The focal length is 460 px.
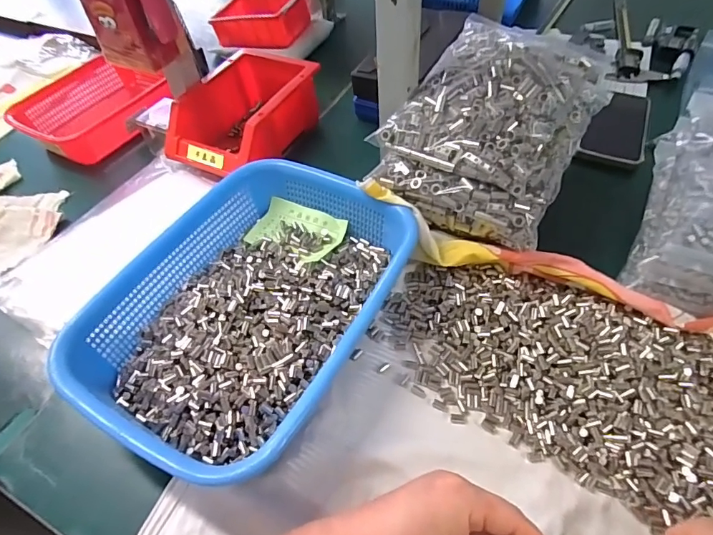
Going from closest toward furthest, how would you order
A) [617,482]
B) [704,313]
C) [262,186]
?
1. [617,482]
2. [704,313]
3. [262,186]

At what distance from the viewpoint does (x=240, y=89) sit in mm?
621

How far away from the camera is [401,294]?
446mm

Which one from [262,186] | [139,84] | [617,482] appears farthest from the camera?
[139,84]

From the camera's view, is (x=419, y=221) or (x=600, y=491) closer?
(x=600, y=491)

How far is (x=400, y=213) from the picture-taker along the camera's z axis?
420 millimetres

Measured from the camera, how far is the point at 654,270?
403mm

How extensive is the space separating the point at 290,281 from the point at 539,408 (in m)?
0.235

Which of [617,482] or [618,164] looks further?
[618,164]

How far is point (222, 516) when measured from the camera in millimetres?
326

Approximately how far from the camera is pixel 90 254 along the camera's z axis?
47.3 cm

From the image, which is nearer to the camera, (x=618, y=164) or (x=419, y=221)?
(x=419, y=221)

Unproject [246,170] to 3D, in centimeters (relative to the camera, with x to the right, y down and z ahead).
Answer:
(-11.1, -9.8, 46.3)

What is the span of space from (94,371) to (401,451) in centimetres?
25.2

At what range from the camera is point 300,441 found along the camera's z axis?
1.187ft

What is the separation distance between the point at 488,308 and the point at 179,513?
29.3 cm

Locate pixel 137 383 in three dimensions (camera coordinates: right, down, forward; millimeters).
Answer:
(-180, 96, 376)

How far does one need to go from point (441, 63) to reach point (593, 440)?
1.200ft

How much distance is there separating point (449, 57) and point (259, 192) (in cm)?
23.8

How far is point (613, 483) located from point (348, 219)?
1.046ft

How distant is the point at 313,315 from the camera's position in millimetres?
397

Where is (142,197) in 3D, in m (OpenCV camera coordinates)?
(-0.246, -0.080, 0.525)

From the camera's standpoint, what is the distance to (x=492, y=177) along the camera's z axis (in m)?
0.378
